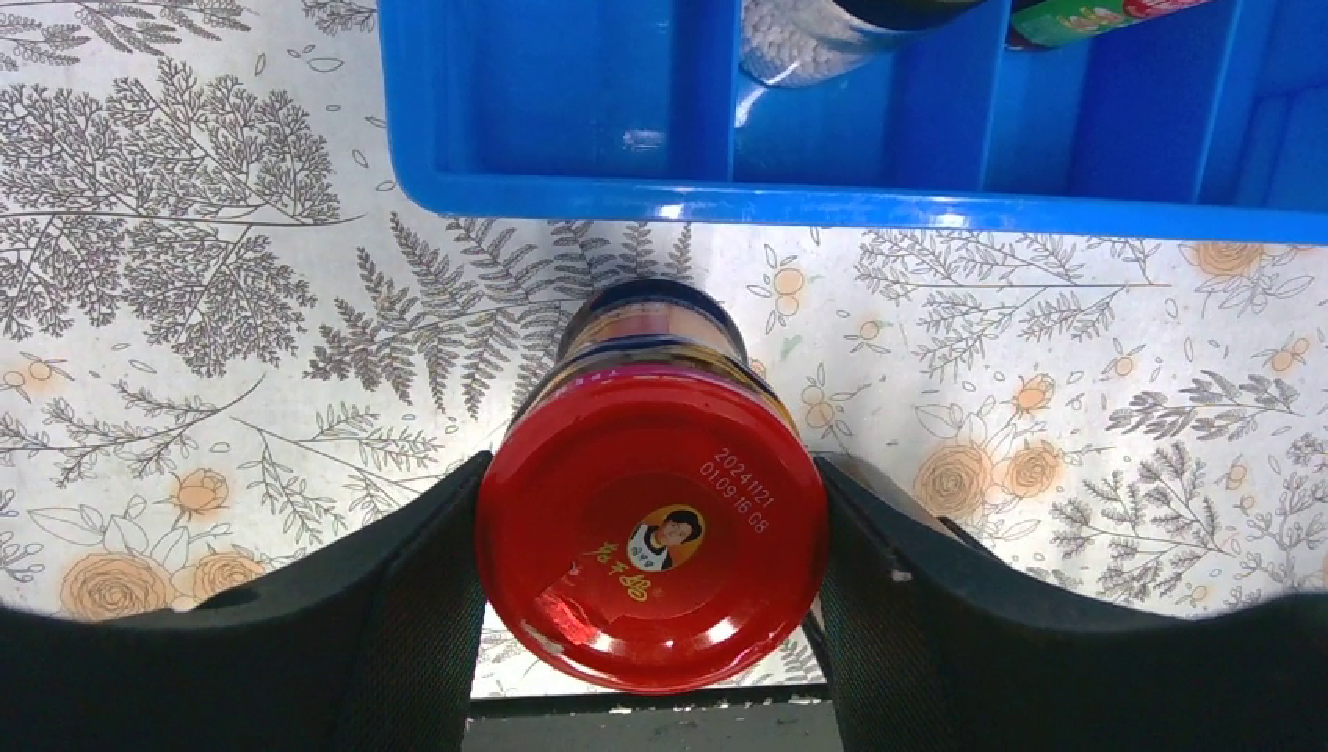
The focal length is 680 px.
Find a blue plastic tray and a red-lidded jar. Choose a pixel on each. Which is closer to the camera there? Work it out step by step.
Blue plastic tray: at (578, 108), depth: about 24.3 cm
Red-lidded jar: at (652, 513), depth: about 12.2 cm
Comparison: 12.2 < 24.3
Answer: red-lidded jar
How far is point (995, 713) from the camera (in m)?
0.063
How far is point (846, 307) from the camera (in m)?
0.284
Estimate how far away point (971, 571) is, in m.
0.085
